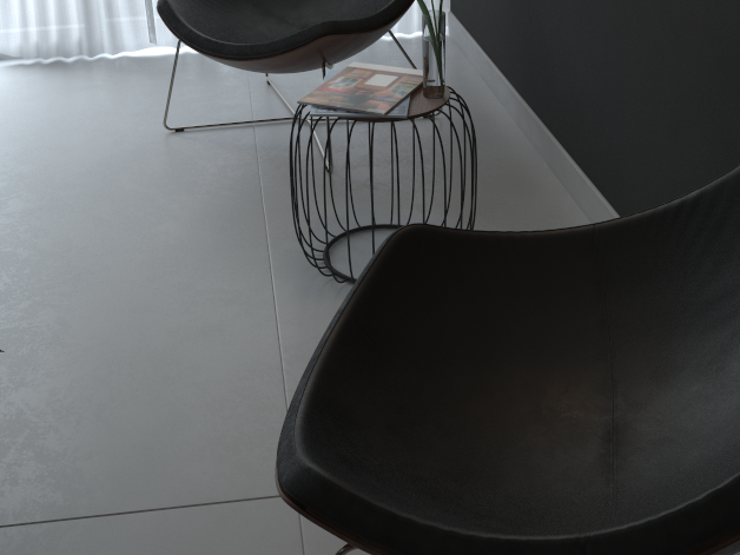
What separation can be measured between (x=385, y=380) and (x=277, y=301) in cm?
87

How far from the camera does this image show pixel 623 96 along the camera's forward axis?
2.46 m

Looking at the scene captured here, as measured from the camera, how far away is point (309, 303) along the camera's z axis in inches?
96.7

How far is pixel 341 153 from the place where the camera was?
3208mm

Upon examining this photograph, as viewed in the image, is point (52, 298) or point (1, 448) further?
point (52, 298)

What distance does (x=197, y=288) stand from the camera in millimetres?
2527

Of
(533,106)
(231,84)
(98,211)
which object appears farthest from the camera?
(231,84)

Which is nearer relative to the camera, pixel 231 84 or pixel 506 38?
pixel 506 38

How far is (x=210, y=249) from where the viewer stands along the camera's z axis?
106 inches

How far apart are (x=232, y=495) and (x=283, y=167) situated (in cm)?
141

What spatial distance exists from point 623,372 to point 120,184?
1852mm

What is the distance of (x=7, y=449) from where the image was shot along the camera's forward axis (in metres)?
2.02

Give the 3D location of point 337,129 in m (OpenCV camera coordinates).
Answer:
(-0.11, -0.48, 3.39)

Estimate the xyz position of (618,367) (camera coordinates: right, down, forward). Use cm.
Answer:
(38, 13, 165)

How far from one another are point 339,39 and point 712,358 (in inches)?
65.4

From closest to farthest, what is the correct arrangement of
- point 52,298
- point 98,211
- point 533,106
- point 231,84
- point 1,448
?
point 1,448
point 52,298
point 98,211
point 533,106
point 231,84

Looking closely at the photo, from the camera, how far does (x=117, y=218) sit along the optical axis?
2.85 meters

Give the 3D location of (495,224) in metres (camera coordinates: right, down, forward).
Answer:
(0.33, -0.14, 2.78)

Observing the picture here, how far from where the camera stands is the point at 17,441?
6.71 ft

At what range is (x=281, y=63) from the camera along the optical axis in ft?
9.72

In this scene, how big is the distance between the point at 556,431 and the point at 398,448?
244 mm

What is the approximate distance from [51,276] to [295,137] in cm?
103

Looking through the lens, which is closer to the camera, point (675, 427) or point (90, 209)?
point (675, 427)
